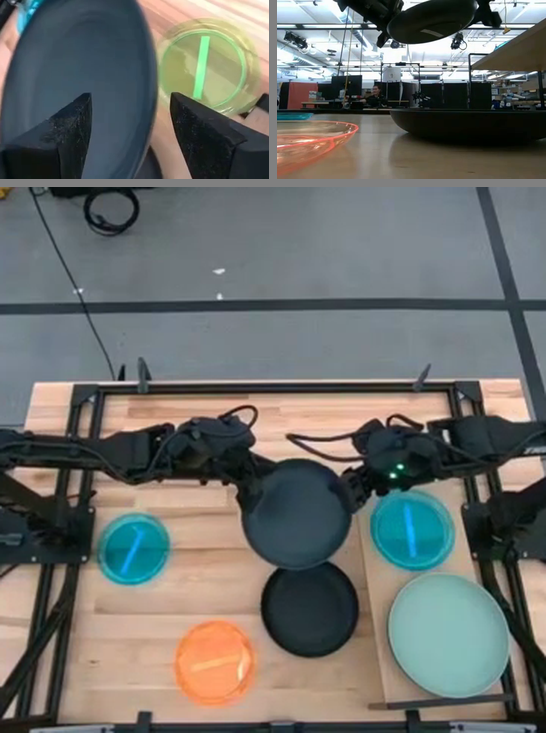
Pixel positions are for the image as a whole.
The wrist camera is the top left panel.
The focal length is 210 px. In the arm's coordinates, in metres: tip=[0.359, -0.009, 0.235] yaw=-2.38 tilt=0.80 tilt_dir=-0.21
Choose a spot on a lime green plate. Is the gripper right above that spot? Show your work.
Lime green plate: at (207, 66)
Going straight down, the gripper lands at: (143, 102)
Offset right in the picture ≈ 0.013 m
Offset up in the picture ≈ 0.072 m
Picture right, in the arm's axes = (cos(yaw), sin(yaw)) = (cos(-2.38), sin(-2.38)) = (-0.724, -0.690)
Picture up, in the arm's axes = (-sin(yaw), cos(yaw)) = (0.690, -0.724)
Move = offset right × picture right + offset up × picture up = 0.013 × (-0.724, -0.690) + 0.072 × (0.690, -0.724) = (0.040, -0.061) m
New position = tip + move = (0.359, -0.009) + (0.040, -0.061) = (0.399, -0.070) m
Length of the move = √(0.040² + (-0.061)²) = 0.073 m
Lined up (within 0.02 m)? 0.073 ≥ 0.02, so no
